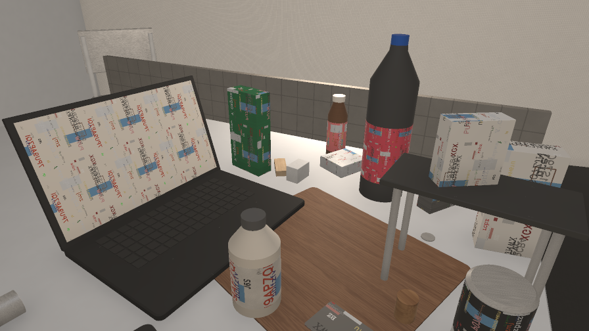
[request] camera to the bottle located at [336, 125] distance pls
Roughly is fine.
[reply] approximately 89 centimetres
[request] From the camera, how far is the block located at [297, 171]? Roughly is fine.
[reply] approximately 79 centimetres
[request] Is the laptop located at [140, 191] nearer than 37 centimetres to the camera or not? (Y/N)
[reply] N
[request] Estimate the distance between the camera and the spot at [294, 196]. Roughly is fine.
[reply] approximately 73 centimetres
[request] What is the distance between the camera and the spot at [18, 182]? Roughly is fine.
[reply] approximately 79 centimetres
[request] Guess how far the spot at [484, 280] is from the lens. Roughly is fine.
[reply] approximately 37 centimetres
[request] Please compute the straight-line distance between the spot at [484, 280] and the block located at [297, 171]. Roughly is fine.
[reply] approximately 47 centimetres
